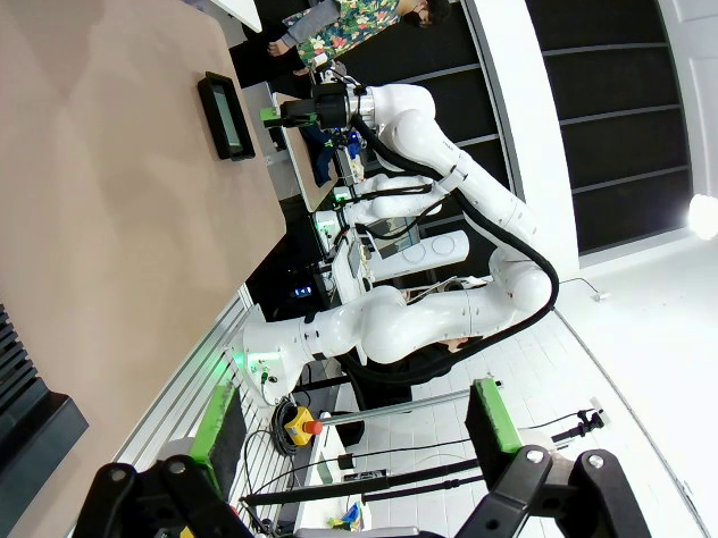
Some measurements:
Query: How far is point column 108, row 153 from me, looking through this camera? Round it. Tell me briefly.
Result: The camera is 42 cm from point column 108, row 153.
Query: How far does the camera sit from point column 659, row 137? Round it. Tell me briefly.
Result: Its depth is about 430 cm.
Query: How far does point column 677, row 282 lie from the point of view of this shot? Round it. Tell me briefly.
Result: Point column 677, row 282 sits about 375 cm away.
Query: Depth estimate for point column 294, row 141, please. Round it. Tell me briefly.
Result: 187 cm or so.
